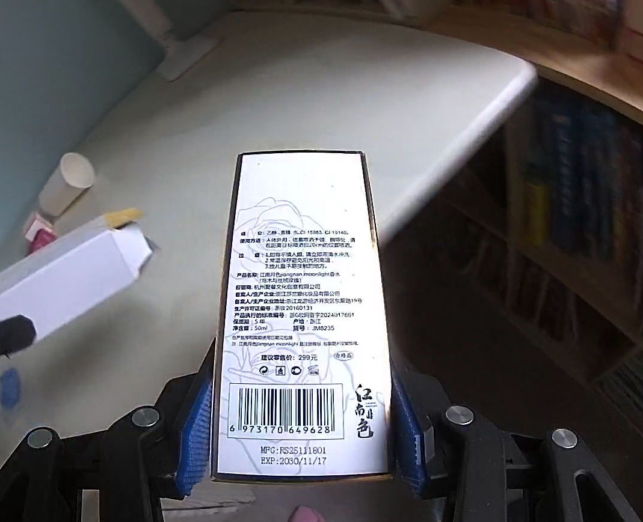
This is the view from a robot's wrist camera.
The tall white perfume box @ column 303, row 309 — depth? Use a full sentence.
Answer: From where the picture was taken, the tall white perfume box @ column 303, row 309 is about 0.100 m away.
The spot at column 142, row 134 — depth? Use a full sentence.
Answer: From where the picture was taken, the spot at column 142, row 134 is about 0.480 m away.
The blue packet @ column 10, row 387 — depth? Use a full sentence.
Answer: From where the picture was taken, the blue packet @ column 10, row 387 is about 0.314 m away.
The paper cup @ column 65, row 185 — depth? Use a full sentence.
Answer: From where the picture was taken, the paper cup @ column 65, row 185 is about 0.431 m away.
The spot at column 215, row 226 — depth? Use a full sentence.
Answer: From where the picture was taken, the spot at column 215, row 226 is about 0.297 m away.
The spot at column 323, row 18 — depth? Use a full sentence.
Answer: From where the picture was taken, the spot at column 323, row 18 is about 0.426 m away.
